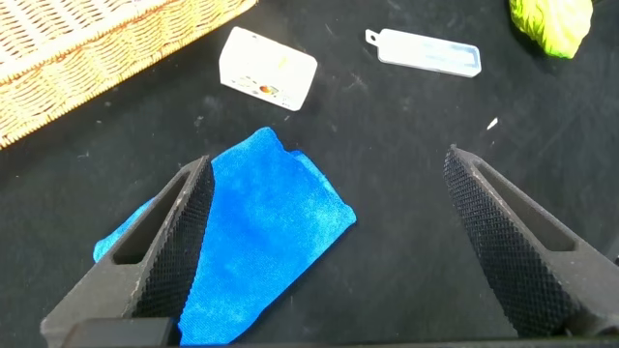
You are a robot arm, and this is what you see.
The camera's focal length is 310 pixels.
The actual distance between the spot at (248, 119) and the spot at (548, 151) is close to 14 in.
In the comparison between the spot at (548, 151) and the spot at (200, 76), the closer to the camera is the spot at (200, 76).
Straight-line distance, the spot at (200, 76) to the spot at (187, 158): 3 in.
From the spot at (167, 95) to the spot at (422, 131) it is 10 in.
